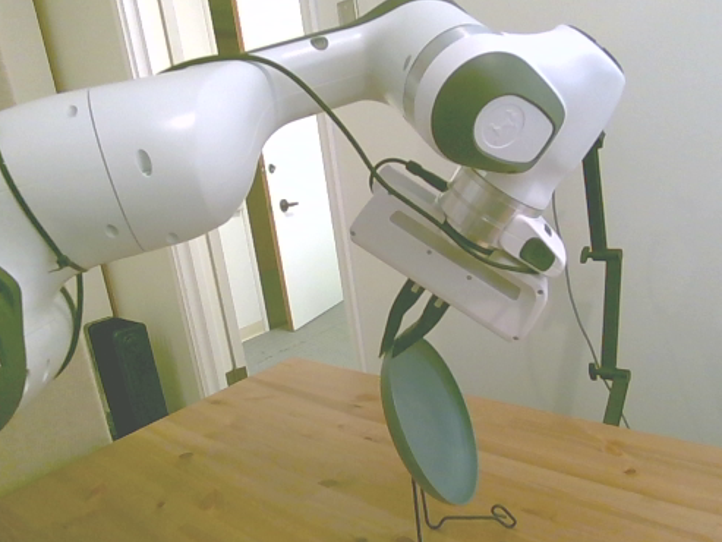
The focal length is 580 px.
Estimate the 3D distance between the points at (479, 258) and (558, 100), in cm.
16.3
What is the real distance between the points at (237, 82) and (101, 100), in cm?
9.2
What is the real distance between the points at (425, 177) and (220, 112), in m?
0.23
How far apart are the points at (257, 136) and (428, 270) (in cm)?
22.1
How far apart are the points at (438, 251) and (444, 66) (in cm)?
18.5
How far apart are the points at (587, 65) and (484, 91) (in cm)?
10.0
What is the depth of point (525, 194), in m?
0.48
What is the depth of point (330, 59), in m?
0.46
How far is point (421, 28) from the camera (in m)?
0.44
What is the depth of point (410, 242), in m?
0.55
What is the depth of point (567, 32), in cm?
43.9
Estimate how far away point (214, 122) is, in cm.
35.2
